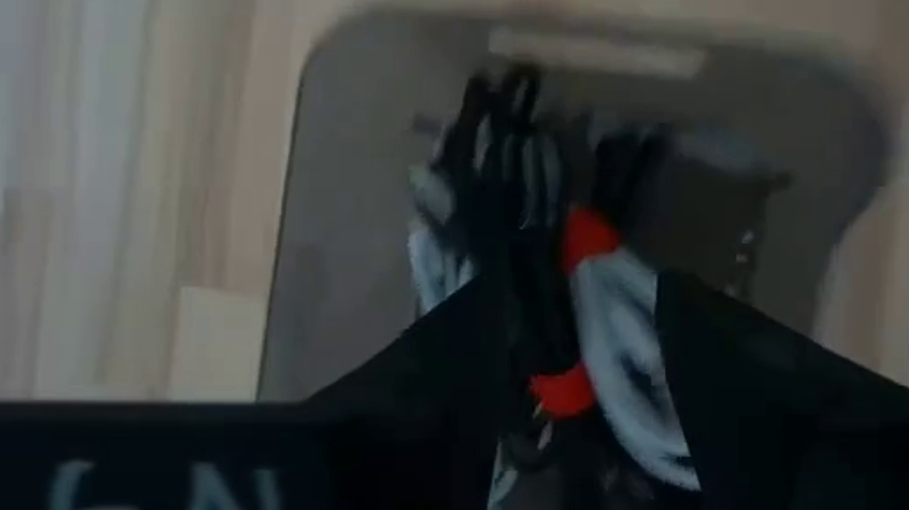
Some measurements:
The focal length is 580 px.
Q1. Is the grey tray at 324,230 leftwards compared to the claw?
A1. yes

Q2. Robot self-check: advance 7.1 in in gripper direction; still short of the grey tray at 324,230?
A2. no

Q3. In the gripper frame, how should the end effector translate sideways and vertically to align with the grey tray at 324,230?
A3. 3.5 in to the left, then 1.0 in down

